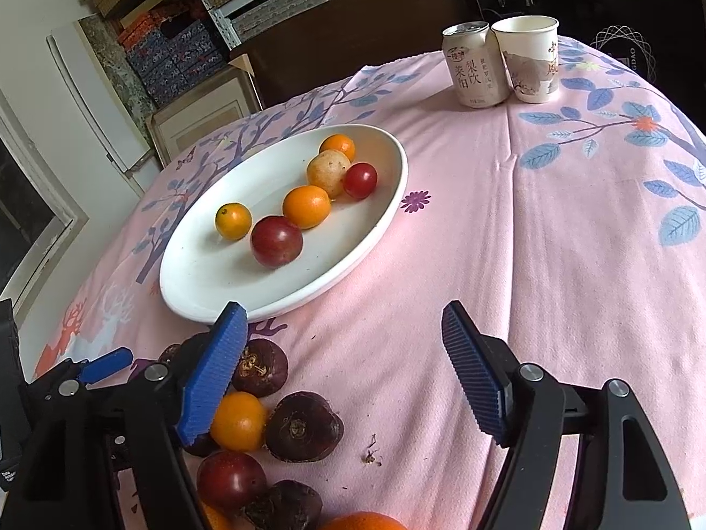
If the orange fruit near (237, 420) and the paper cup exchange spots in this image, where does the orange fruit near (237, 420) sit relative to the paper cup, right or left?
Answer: right
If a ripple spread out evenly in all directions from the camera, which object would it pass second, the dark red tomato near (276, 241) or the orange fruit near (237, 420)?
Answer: the dark red tomato
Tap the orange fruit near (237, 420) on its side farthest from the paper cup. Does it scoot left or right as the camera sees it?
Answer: right
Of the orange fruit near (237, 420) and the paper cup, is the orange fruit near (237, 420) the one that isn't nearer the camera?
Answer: no
